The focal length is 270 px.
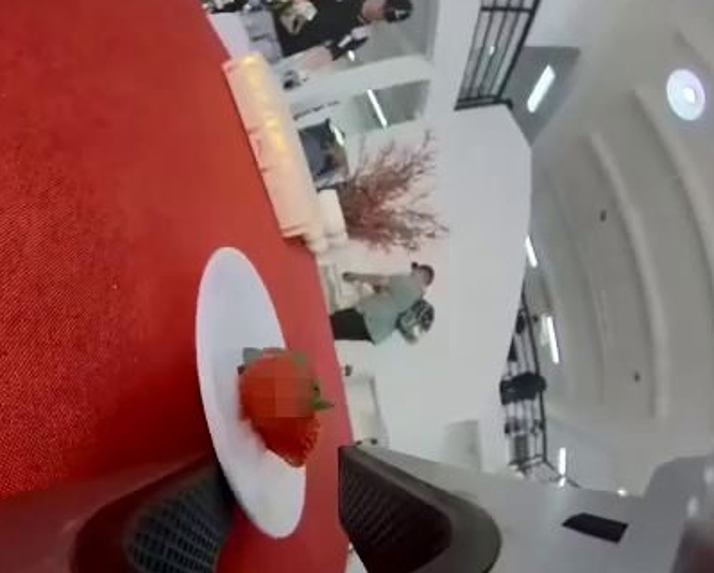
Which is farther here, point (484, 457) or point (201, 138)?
point (484, 457)

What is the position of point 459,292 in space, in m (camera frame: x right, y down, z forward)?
(1.159, 0.059, 3.137)

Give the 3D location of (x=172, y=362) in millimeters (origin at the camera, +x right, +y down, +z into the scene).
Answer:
(-70, 29, 85)

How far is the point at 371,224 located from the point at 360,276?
2.35 m

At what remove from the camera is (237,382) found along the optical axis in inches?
3.82

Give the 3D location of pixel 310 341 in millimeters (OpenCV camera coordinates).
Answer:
(-59, 72, 347)

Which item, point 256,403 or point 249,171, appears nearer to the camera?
point 256,403

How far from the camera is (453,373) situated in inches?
119.87

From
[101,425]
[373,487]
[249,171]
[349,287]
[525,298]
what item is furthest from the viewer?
[525,298]

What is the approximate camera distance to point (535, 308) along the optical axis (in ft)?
14.70

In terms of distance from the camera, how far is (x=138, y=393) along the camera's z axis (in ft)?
0.21

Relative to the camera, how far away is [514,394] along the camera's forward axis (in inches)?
167.31

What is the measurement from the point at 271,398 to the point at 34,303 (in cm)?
8.6

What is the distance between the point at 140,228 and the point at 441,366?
3.27 meters

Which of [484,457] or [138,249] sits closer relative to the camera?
[138,249]

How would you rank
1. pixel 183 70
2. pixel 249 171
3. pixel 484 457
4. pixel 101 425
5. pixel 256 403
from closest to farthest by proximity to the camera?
pixel 101 425 → pixel 256 403 → pixel 183 70 → pixel 249 171 → pixel 484 457

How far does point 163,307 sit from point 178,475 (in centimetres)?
6.5

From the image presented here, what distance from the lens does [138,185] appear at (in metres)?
0.09

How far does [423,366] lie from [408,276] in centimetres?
103.9

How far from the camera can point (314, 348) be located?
1.167 feet

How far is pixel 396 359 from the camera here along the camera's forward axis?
3.02m

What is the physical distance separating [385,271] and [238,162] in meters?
2.92

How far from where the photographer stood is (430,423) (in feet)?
9.76
